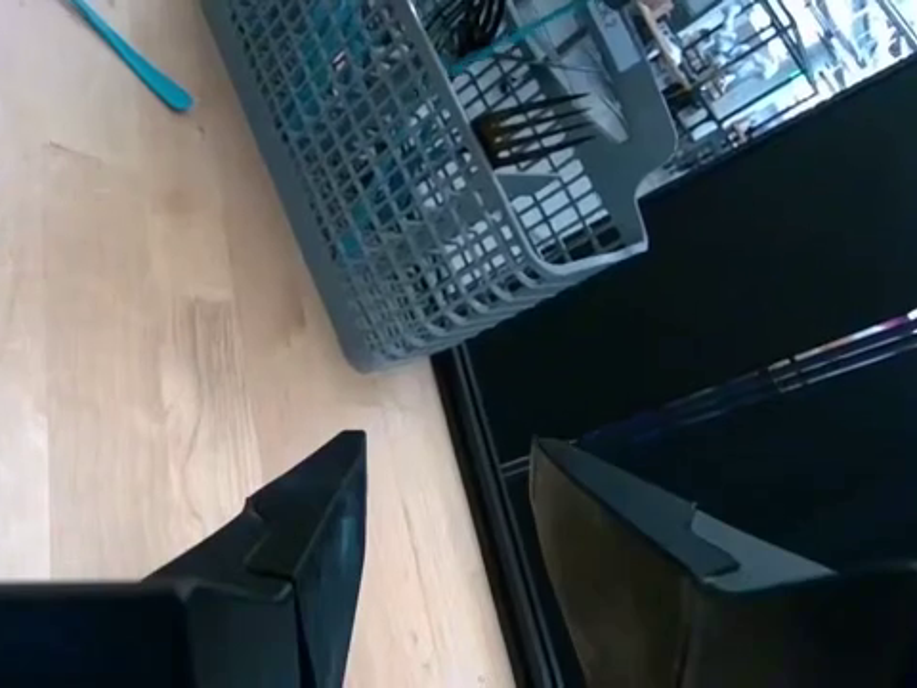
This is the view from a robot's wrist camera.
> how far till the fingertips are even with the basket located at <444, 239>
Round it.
23 cm
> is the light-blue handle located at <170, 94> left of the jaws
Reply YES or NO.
YES
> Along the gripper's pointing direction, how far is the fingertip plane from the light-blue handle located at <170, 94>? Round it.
28 cm
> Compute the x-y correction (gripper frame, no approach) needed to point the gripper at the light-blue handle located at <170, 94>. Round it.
left 13 cm; up 7 cm
